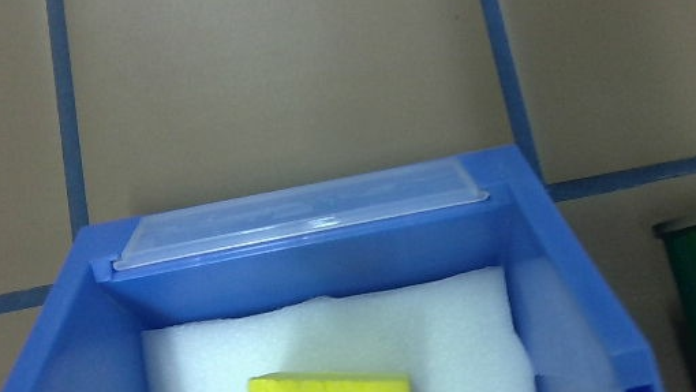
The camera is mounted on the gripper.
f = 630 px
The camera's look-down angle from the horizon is 75 degrees.
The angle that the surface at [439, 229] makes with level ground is 64 degrees.
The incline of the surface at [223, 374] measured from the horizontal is 1 degree.
